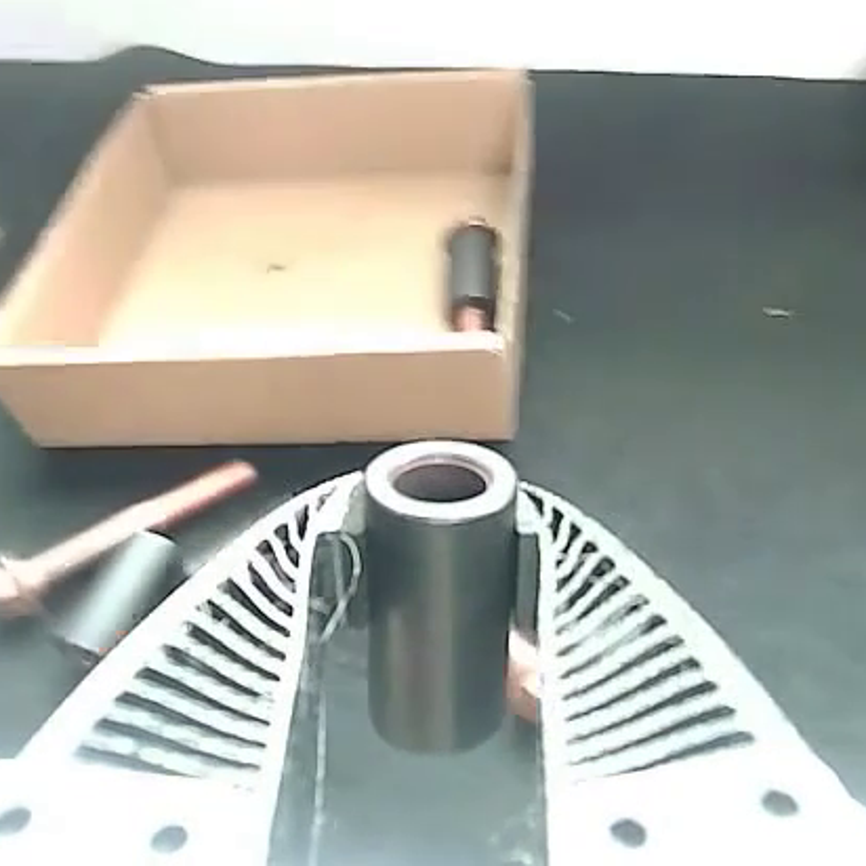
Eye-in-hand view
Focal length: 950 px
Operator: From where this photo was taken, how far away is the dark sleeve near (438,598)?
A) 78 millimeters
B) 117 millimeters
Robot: B
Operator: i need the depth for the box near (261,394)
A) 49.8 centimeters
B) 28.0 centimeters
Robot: B
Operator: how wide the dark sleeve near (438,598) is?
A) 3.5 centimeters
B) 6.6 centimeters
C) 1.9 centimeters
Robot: C
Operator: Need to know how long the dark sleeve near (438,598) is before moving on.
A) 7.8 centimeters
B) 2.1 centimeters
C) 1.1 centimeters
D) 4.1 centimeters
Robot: D
